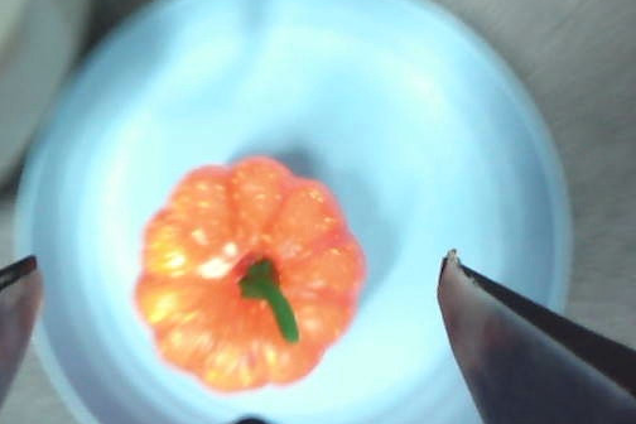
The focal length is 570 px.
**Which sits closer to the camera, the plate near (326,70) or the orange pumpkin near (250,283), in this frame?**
the orange pumpkin

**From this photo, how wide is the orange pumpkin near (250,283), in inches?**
2.8 inches

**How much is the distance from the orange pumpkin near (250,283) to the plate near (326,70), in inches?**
4.0 inches

